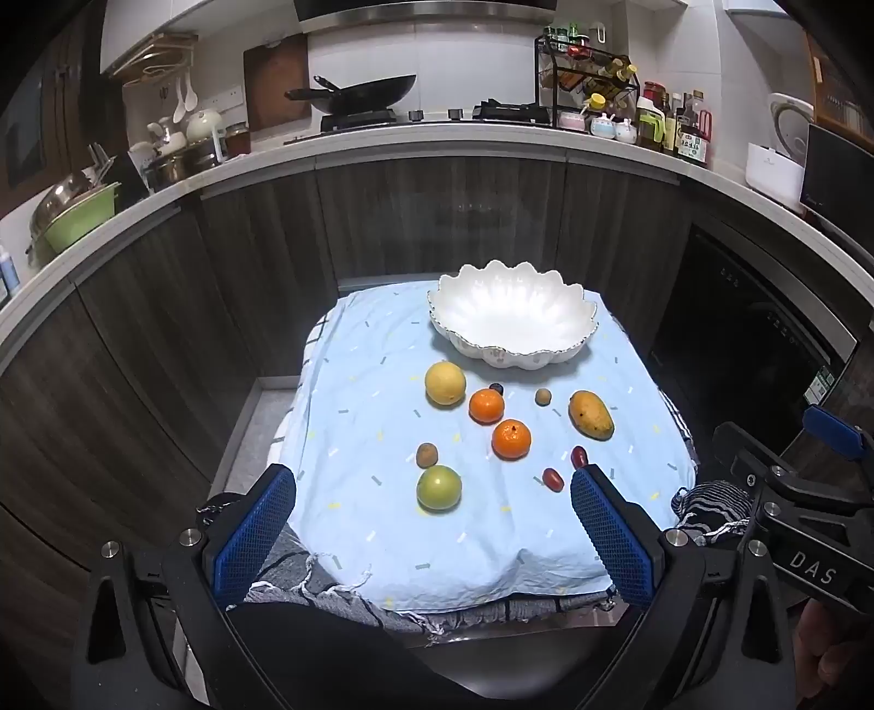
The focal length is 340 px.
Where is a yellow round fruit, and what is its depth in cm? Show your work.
Pixel: (446, 383)
Edges: (445, 361), (445, 407)
Size in the image = 407 − 361 = 46 px
Real size ≈ 6.1 cm
Depth = focal length × real size ÷ size in the image = 340 × 6.1 ÷ 46 = 45.1 cm
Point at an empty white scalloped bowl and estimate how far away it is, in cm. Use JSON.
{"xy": [579, 306], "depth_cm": 54.4}
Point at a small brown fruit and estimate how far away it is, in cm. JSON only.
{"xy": [426, 455], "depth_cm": 37.9}
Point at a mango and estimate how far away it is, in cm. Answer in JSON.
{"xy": [591, 414], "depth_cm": 39.5}
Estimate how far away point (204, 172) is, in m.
0.587
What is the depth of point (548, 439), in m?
0.406
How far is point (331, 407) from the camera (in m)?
0.456
